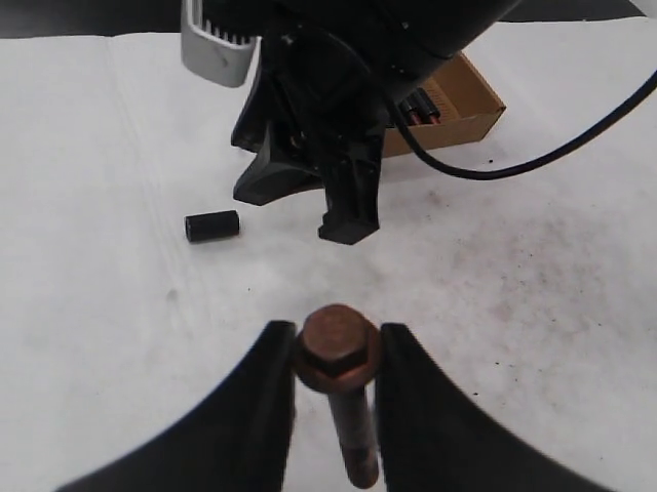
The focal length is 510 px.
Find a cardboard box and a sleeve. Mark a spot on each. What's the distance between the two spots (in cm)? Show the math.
Cardboard box: pixel (467, 104), depth ≈ 49.1 cm
Sleeve: pixel (213, 226), depth ≈ 33.9 cm
Difference in the image plane ≈ 24.2 cm
Depth difference = 49.1 − 33.9 = 15.2 cm
Distance = √(difference in the image plane² + depth difference²) = √(24.2² + 15.2²) = 28.6 cm
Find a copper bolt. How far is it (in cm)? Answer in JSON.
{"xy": [349, 420], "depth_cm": 12.5}
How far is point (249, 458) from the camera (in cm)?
6.5
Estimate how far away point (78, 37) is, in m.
0.447
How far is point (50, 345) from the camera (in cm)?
28.3
